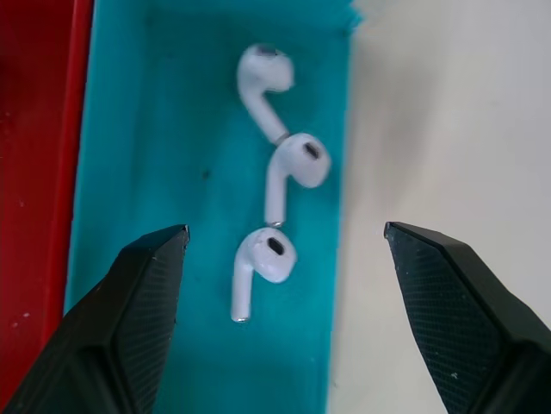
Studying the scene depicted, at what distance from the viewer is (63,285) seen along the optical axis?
0.275 ft

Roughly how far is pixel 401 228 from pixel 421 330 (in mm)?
28

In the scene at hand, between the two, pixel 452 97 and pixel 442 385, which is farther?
pixel 452 97

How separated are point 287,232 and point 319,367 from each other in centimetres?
5.4

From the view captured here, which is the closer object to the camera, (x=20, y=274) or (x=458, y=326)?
(x=458, y=326)

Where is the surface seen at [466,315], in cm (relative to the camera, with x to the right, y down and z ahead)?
(3.8, 2.1, 6.5)

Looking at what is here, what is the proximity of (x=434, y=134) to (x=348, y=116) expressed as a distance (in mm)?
39

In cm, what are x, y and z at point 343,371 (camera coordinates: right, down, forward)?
(2.9, 6.6, 13.6)

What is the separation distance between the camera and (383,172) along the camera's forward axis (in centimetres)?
14.5

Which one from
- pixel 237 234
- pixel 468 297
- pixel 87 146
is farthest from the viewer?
pixel 237 234

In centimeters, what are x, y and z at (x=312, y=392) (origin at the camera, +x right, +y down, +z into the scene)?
(1.7, 7.3, 13.2)

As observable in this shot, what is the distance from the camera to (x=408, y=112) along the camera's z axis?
0.480 feet

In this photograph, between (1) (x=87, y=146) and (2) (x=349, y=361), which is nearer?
(1) (x=87, y=146)

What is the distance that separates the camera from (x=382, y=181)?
14.5cm

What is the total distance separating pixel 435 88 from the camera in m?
0.147

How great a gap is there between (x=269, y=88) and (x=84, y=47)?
0.205ft

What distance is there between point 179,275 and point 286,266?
3.9cm

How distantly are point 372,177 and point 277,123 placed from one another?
4.7 cm

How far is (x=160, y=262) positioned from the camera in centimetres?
7.8

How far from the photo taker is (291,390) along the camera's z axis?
132 mm

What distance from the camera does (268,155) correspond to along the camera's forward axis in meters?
0.135

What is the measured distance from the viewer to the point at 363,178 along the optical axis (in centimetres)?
14.4

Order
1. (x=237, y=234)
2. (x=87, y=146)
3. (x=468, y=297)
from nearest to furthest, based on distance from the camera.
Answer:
(x=468, y=297), (x=87, y=146), (x=237, y=234)
